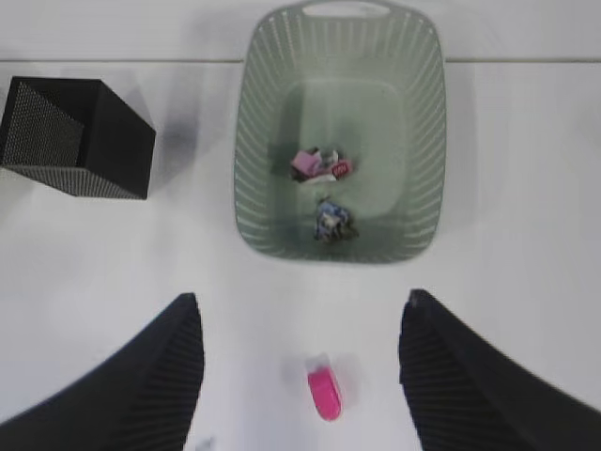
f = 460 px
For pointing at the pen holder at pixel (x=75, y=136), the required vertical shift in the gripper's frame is down.
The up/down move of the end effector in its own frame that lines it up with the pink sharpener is 8.0 inches down.
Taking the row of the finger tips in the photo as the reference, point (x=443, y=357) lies below it.
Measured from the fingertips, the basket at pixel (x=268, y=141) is 12.7 inches away.
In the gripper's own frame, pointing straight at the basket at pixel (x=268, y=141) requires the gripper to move down.
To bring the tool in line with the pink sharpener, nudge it right.
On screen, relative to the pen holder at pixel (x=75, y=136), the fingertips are lower.
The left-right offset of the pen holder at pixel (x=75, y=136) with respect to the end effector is 8.0 inches left.
